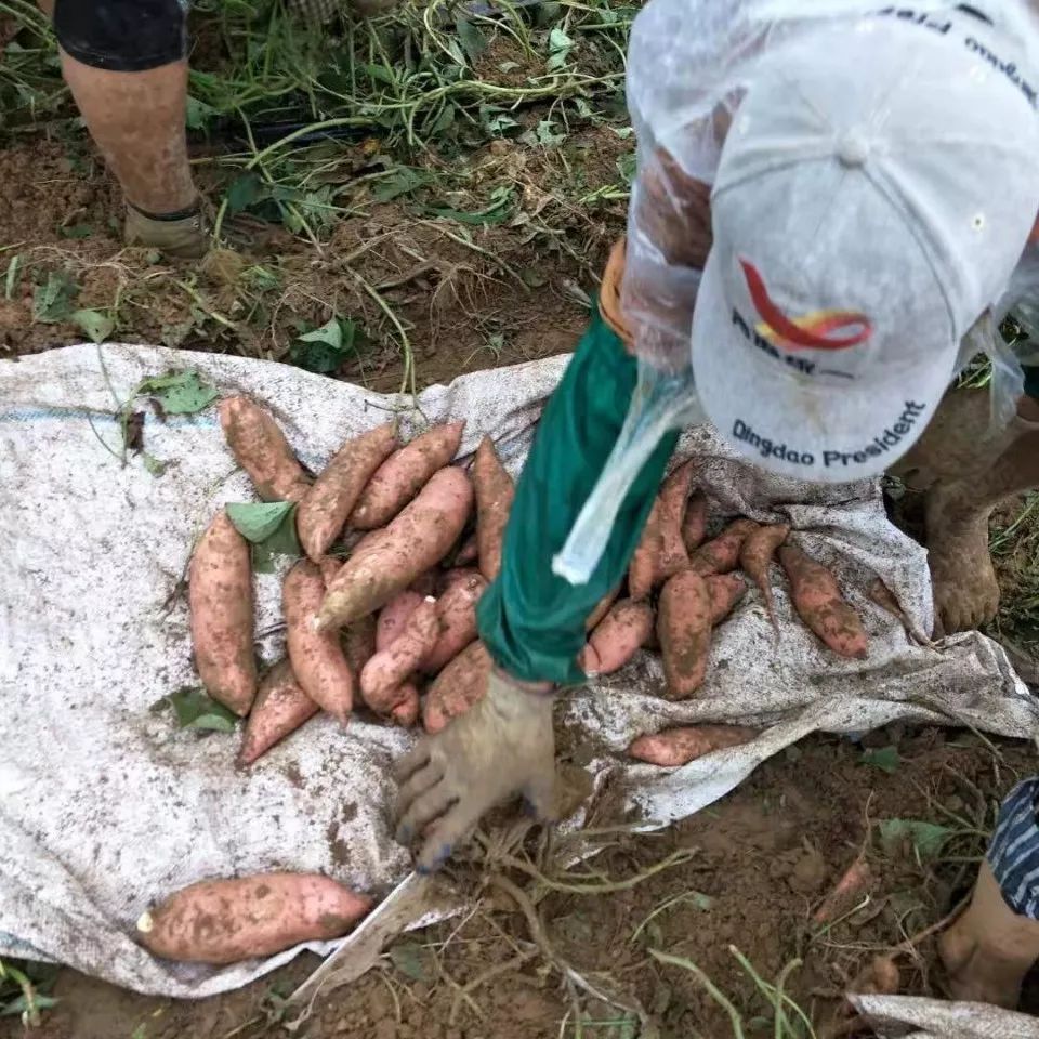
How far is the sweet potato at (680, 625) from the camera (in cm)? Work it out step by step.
Edge pixels: (684, 567), (684, 698)
Actual size ~ 28.1 cm
Size in pixels = 698 - 567 = 131 px
Focal length ~ 1010 px
Distance from the camera = focal length * actual size / size in pixels = 1010 * 28.1 / 131 = 216.6 cm
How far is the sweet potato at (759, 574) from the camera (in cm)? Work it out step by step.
Edge pixels: (787, 524), (775, 633)
Actual size ~ 25.7 cm
Size in pixels = sqrt((787 - 775)**2 + (633 - 524)**2) = 110 px
Distance from the camera = focal length * actual size / size in pixels = 1010 * 25.7 / 110 = 236.0 cm
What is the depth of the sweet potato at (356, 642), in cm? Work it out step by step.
Edge pixels: (358, 619), (356, 677)
Actual size ~ 12.4 cm
Size in pixels = sqrt((358 - 356)**2 + (677 - 619)**2) = 58 px
Distance from the camera = focal length * actual size / size in pixels = 1010 * 12.4 / 58 = 215.9 cm
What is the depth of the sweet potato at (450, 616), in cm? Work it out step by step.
Edge pixels: (459, 570), (435, 674)
Actual size ~ 22.8 cm
Size in pixels = sqrt((459 - 435)**2 + (674 - 570)**2) = 107 px
Distance from the camera = focal length * actual size / size in pixels = 1010 * 22.8 / 107 = 215.2 cm
